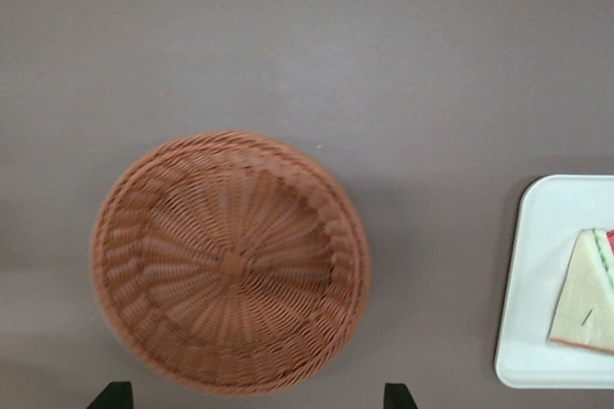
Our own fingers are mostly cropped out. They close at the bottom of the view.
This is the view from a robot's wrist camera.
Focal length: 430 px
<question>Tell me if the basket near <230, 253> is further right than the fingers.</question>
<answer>no</answer>
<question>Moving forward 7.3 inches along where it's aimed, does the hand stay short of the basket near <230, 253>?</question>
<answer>yes</answer>
